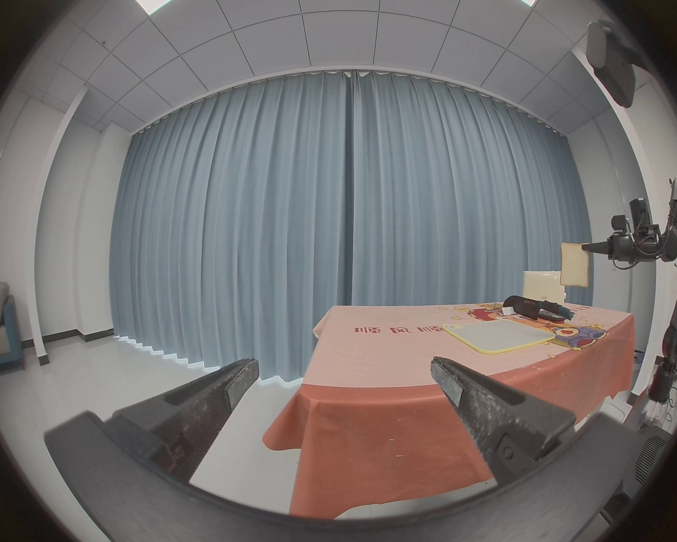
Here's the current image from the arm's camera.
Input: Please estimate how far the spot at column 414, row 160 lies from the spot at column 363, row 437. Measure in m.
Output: 1.59m
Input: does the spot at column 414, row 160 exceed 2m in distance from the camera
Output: no
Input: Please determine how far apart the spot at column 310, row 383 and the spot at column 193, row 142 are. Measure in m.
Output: 2.27m
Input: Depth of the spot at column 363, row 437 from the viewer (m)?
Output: 0.18m
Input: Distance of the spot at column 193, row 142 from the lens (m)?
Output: 1.32m
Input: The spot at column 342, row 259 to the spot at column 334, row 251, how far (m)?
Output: 0.08m
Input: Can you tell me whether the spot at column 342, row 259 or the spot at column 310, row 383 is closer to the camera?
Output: the spot at column 310, row 383
